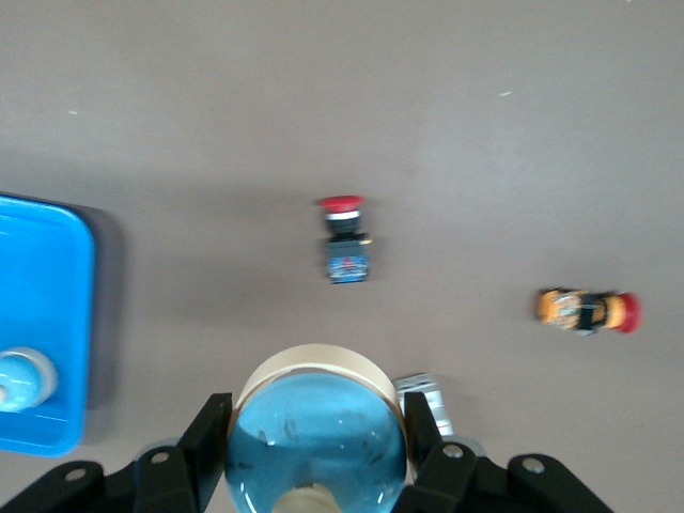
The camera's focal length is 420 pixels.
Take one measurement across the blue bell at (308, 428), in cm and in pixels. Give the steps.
True size ≈ 5.5 cm
Endpoints: (229, 428), (404, 428)
Apparent size = 404 − 229 = 175 px
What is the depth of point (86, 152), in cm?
39.7
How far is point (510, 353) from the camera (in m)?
0.41
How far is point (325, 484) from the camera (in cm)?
11.7
